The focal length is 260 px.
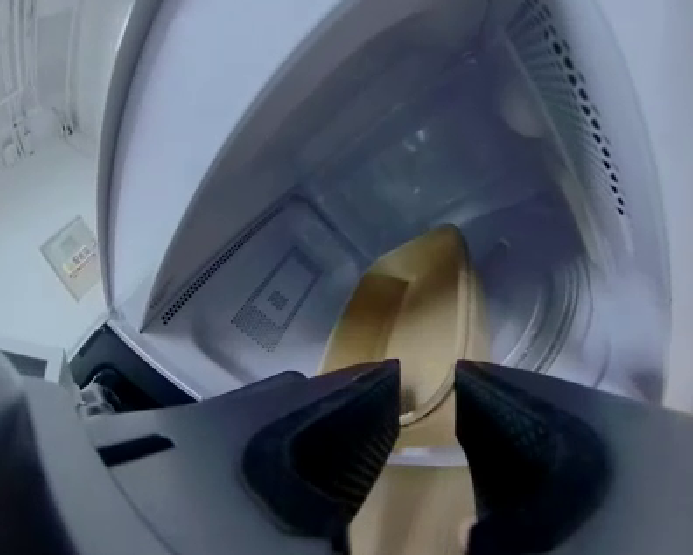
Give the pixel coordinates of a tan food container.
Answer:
(405, 305)

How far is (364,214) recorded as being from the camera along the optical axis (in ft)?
1.242

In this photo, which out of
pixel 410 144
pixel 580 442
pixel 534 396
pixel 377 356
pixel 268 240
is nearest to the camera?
pixel 580 442

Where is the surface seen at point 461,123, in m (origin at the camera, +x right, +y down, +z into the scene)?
(0.118, -0.168, 0.239)

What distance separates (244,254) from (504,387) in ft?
0.995

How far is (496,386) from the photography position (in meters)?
0.076

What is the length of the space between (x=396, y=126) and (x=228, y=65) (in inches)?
11.21

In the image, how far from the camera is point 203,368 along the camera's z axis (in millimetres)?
230

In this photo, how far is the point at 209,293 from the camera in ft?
0.892

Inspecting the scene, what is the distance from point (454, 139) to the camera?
25.5 centimetres

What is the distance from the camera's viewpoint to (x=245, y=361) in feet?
0.903

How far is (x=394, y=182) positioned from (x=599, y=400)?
0.319 metres

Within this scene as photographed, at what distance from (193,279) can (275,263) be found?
11.4 cm

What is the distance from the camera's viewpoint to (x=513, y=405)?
6.4cm

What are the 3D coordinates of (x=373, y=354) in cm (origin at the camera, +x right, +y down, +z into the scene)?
(2.0, 6.2, 21.4)

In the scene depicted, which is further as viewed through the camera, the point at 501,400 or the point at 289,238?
the point at 289,238

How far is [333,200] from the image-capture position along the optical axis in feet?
1.254

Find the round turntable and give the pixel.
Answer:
(560, 305)

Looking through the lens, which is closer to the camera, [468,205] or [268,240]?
[468,205]
